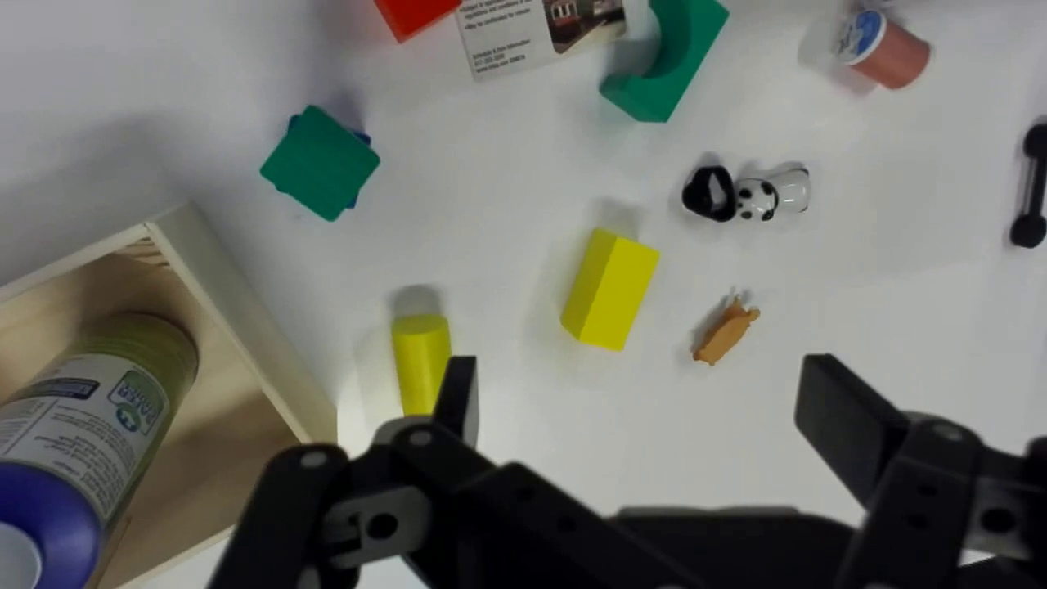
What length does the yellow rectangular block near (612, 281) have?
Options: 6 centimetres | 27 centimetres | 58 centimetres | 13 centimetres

6 centimetres

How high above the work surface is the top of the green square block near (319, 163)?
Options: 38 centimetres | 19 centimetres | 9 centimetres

9 centimetres

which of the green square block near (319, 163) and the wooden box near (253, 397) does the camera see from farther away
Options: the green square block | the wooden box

the wooden box

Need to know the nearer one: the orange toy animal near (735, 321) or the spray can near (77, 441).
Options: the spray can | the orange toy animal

the spray can

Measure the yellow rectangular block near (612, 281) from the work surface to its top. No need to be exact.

3 centimetres

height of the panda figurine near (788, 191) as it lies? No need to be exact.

2 centimetres

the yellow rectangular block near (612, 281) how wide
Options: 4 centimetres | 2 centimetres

4 centimetres

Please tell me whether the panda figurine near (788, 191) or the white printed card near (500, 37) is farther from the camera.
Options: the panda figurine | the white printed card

the panda figurine

